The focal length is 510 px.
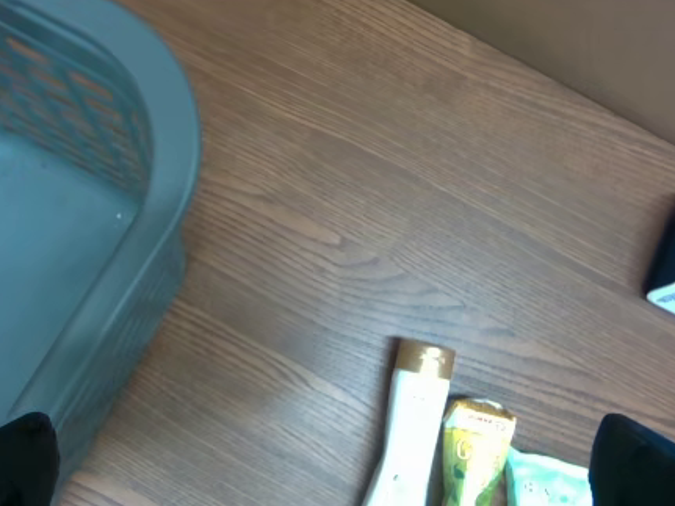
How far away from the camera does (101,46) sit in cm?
20.0

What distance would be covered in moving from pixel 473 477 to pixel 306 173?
1.004 ft

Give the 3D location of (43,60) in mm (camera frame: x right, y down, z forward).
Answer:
(-144, -94, 242)

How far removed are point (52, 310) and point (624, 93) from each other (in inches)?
22.60

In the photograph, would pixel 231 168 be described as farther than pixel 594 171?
No

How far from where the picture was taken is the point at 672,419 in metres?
0.49

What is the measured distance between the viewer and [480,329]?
0.48 metres

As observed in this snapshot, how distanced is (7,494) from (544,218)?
0.51m

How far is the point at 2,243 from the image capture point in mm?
416

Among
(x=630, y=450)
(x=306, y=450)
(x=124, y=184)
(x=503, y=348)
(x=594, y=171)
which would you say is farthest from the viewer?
(x=594, y=171)

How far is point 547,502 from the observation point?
434 mm

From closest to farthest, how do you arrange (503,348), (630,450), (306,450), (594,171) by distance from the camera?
(630,450) < (306,450) < (503,348) < (594,171)

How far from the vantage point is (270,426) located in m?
0.45

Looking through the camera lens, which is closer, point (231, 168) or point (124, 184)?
point (124, 184)

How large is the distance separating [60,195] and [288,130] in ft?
0.71

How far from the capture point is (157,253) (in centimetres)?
18.9

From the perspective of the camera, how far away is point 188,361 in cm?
45.0

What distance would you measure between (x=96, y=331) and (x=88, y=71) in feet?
0.41

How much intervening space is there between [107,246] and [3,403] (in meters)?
0.15

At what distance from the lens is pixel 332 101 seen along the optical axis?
50.8cm

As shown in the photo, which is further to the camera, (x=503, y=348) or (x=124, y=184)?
(x=503, y=348)

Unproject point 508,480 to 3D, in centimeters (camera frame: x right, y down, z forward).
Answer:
(15.0, 20.0, 44.8)

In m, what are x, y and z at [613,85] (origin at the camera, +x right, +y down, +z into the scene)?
(0.273, -0.166, 0.517)
